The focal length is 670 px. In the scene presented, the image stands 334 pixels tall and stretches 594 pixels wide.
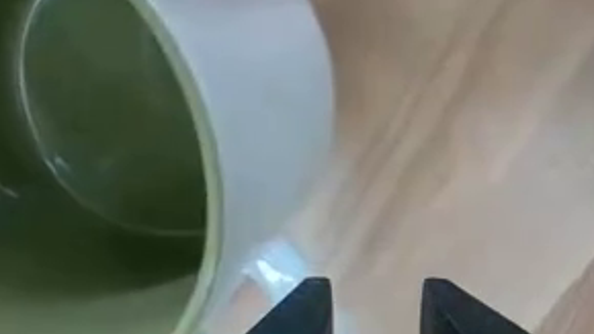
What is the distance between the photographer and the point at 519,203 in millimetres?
226

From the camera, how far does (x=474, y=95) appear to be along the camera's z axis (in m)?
0.220

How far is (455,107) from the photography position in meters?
0.223

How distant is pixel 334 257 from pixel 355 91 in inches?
2.48

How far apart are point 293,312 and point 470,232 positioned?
0.512ft

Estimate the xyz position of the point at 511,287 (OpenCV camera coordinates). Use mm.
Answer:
(77, 44, 234)

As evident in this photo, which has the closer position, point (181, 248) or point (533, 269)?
point (181, 248)

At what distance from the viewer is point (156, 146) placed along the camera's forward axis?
0.203 meters

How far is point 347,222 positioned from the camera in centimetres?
24.3

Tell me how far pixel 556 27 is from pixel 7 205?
0.566ft

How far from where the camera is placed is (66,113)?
8.02 inches

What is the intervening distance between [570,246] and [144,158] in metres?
0.146

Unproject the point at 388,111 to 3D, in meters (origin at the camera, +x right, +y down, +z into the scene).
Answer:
(0.031, -0.019, 0.229)

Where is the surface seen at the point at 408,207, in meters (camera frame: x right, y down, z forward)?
(0.040, 0.015, 0.236)

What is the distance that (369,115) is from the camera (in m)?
0.230

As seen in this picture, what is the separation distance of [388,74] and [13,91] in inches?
4.64

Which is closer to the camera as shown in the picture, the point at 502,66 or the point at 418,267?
the point at 502,66

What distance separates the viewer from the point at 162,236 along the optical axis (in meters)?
0.205

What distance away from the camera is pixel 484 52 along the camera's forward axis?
0.216m

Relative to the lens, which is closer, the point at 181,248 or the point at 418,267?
the point at 181,248

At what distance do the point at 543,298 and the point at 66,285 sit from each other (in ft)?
0.526
